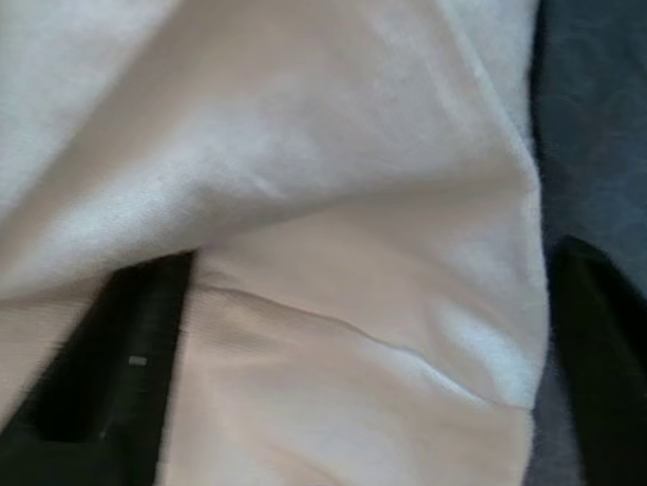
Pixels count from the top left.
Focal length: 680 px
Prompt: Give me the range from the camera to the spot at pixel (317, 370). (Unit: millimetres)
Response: 132 millimetres.

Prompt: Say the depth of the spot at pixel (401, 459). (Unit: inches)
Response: 5 inches.

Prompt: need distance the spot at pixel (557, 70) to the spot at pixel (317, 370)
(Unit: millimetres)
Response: 69 millimetres.

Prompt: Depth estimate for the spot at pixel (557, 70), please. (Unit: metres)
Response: 0.11 metres.

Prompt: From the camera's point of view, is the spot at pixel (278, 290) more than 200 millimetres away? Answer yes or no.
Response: No.

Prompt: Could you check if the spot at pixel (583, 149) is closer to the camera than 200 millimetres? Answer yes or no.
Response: Yes.

